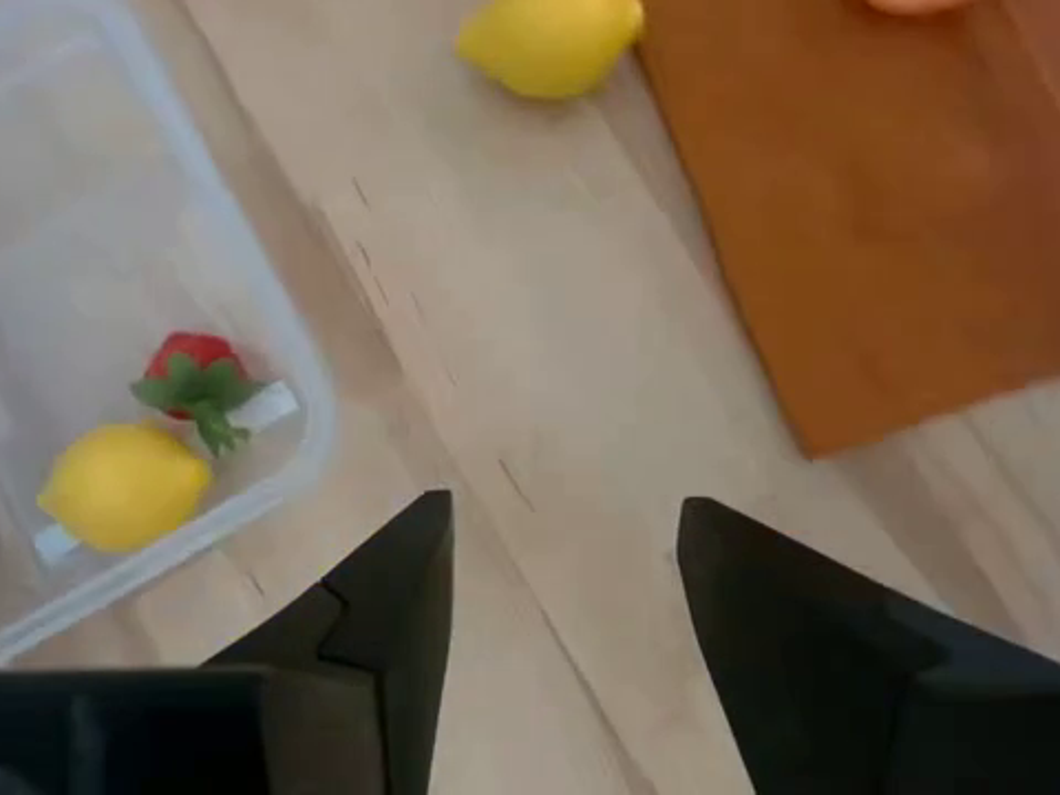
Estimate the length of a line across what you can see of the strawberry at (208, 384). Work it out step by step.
True size ≈ 2.8 cm
Opposite edges: (184, 419), (232, 351)
Size in the image = √((232 − 184)² + (419 − 351)²) = 83 px
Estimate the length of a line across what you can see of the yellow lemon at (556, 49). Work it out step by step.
True size ≈ 5.7 cm
Opposite edges: (458, 49), (623, 49)
Size in the image = 623 − 458 = 165 px
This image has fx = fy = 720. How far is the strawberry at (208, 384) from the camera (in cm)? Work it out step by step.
Distance from the camera = focal length × true size / size in the image = 720 × 2.8 / 83 = 24.3 cm
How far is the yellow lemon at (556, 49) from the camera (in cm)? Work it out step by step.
Distance from the camera = focal length × true size / size in the image = 720 × 5.7 / 165 = 24.9 cm
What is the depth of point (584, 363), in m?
0.26
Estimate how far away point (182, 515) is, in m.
0.24
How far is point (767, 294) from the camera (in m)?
0.26
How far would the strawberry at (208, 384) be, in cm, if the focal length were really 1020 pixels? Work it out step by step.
Distance from the camera = focal length × true size / size in the image = 1020 × 2.8 / 83 = 34.4 cm
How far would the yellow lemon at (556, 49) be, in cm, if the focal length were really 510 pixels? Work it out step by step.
Distance from the camera = focal length × true size / size in the image = 510 × 5.7 / 165 = 17.6 cm
